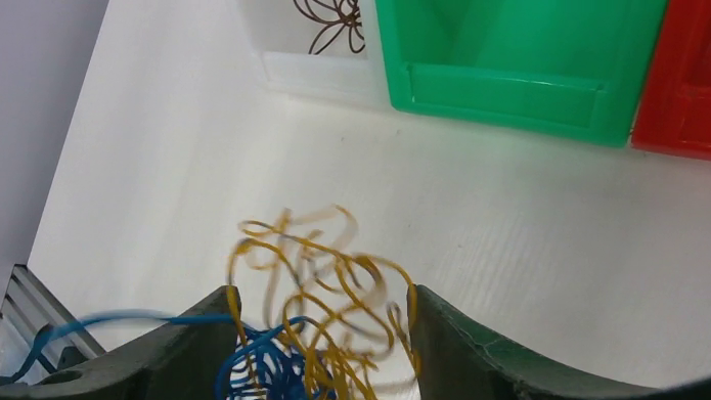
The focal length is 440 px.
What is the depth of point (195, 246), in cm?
39.0
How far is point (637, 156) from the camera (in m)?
0.209
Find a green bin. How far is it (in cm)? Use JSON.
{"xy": [581, 46], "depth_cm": 22.9}
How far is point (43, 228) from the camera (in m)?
0.581
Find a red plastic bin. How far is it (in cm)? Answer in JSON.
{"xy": [699, 114], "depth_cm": 16.4}
